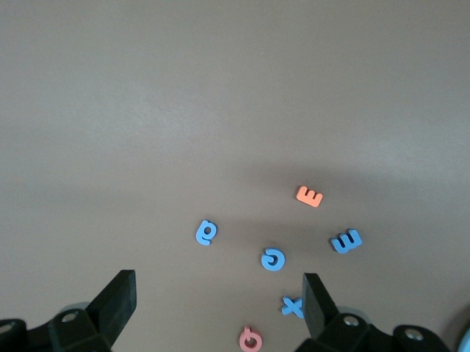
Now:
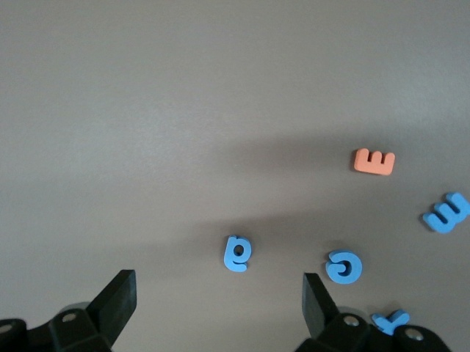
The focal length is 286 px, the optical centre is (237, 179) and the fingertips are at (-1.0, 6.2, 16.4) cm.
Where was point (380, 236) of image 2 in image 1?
[301, 245]
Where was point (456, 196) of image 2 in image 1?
[354, 231]
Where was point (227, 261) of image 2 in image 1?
[198, 235]
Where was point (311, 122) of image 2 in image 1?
[277, 160]
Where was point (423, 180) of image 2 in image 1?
[337, 216]
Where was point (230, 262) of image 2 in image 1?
[200, 237]
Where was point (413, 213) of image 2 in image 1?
[326, 235]
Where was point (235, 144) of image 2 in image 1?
[224, 161]
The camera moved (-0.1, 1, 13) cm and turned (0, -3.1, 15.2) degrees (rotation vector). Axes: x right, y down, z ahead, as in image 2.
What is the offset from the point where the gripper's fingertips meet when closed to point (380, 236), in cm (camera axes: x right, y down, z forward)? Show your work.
Match in image 1: (301, 245)
Lens distortion: small
Without the rotation = (301, 245) rotated by (0, 3.1, -15.2) degrees = (333, 225)
Shift in x = 333 - 380 = -47 px
Pixels from centre = 333 - 237 = 96 px
Depth = (focal length * move right - pixels from centre * move ahead) / shift = (286 * (-0.1) - 96 * 13) / (-47) = (-28.6 - 1248) / (-47) = -1276.6 / (-47) = 27.2 cm
Right of the camera = (x - centre x) * depth / focal length = (380 - 237) * 27.2 / 286 = 13.6 cm
Down from the camera = (y - centre y) * depth / focal length = (236 - 179) * 27.2 / 286 = 5.4 cm
From the fingertips = (right, down, depth) - fingertips = (13.6, 5.4, 27.2) - (-1.0, 6.2, 16.4) = (14.6, -0.8, 10.8) cm
Would the fingertips close on that exact spot? no
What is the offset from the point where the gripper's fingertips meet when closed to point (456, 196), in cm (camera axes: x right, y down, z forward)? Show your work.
Match in image 1: (354, 231)
Lens distortion: small
Without the rotation = (354, 231) rotated by (0, 3.1, -15.2) degrees = (382, 197)
Shift in x = 382 - 456 = -74 px
Pixels from centre = 382 - 237 = 145 px
Depth = (focal length * move right - pixels from centre * move ahead) / shift = (286 * (-0.1) - 145 * 13) / (-74) = (-28.6 - 1885) / (-74) = -1913.6 / (-74) = 25.9 cm
Right of the camera ≈ 20.1 cm
Down from the camera ≈ 1.6 cm
From the fingertips = (right, down, depth) - fingertips = (20.1, 1.6, 25.9) - (-1.0, 6.2, 16.4) = (21.1, -4.6, 9.5) cm
Would the fingertips close on that exact spot? no
